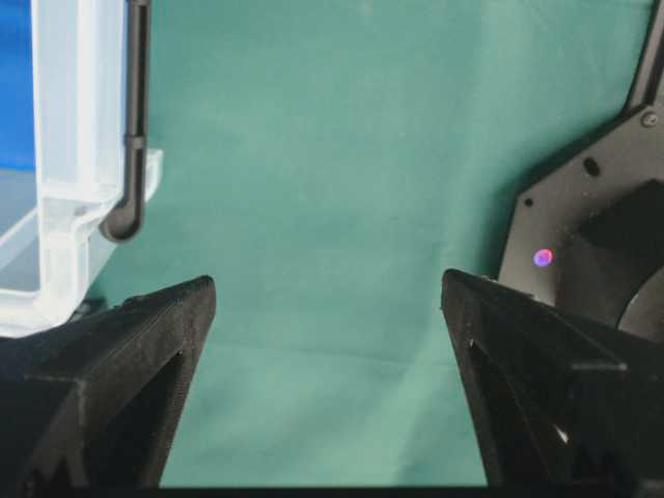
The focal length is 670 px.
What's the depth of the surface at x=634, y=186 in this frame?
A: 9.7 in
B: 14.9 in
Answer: B
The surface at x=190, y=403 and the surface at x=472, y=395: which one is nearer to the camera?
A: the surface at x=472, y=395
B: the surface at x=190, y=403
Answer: A
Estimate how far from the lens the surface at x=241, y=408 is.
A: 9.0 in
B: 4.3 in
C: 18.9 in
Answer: C
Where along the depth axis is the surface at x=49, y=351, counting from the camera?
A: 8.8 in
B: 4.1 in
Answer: B
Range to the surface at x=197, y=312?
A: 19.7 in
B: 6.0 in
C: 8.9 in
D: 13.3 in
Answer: B
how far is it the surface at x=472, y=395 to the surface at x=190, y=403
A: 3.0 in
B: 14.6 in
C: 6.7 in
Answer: B
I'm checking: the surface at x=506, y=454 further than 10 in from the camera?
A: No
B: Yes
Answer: A
